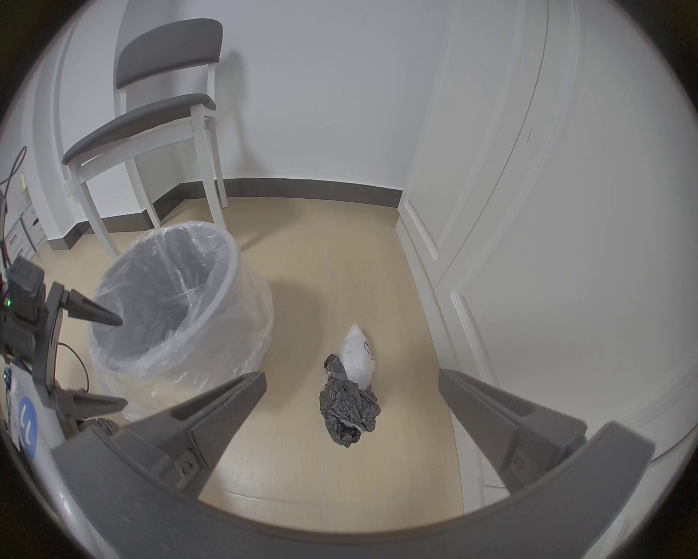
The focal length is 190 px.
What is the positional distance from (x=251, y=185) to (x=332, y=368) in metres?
0.85

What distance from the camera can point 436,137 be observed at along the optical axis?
1.270 feet

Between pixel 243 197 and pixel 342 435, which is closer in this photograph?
pixel 342 435

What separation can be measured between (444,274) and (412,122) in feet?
2.16

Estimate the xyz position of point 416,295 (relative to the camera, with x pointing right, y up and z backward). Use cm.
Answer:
(19.4, -4.2, -52.1)

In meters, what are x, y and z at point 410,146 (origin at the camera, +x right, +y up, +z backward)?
(0.260, 0.563, -0.669)

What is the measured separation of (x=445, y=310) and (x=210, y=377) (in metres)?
0.40

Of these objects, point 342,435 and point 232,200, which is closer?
point 342,435

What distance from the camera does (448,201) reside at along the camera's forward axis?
362 mm

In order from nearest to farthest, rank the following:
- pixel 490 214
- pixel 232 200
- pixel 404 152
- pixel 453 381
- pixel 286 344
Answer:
pixel 453 381 → pixel 490 214 → pixel 286 344 → pixel 404 152 → pixel 232 200

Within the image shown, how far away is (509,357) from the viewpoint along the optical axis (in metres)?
0.20

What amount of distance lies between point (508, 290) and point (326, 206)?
29.43 inches

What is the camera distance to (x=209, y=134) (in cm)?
47.6

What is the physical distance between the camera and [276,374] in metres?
0.33

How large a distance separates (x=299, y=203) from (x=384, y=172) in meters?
0.41

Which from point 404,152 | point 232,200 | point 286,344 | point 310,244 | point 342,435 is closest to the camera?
point 342,435

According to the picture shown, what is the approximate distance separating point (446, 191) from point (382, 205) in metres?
0.53

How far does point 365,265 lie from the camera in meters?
0.58

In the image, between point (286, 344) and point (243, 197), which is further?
point (243, 197)

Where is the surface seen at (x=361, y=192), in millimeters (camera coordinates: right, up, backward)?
(61, 409, -824)

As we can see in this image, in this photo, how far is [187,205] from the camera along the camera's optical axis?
708mm

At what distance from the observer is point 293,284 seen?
48.9cm

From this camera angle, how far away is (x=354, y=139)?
0.65 meters
